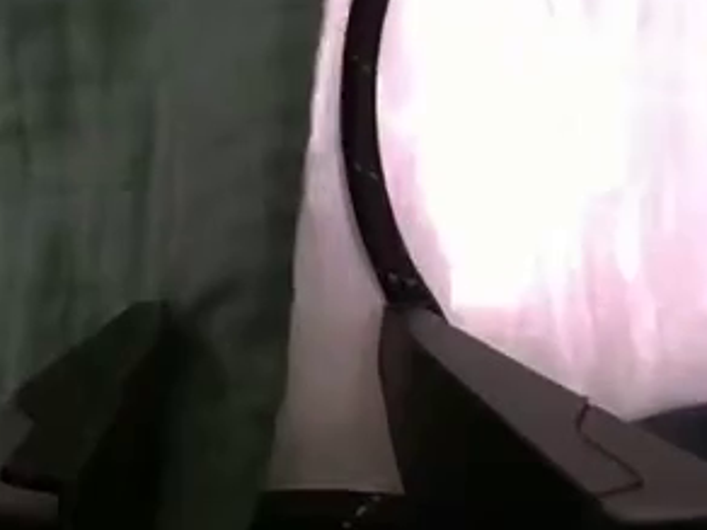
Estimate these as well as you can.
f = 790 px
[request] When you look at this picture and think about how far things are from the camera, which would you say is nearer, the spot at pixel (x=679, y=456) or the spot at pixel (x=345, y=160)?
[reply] The spot at pixel (x=679, y=456).
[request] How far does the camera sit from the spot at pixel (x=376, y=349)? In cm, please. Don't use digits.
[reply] Eleven centimetres.
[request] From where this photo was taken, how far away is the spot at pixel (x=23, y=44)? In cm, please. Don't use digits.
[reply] Eleven centimetres.
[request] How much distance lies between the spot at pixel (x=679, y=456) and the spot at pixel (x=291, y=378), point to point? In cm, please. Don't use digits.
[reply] Five centimetres.
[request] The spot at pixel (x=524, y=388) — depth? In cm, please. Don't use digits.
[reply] Eight centimetres.
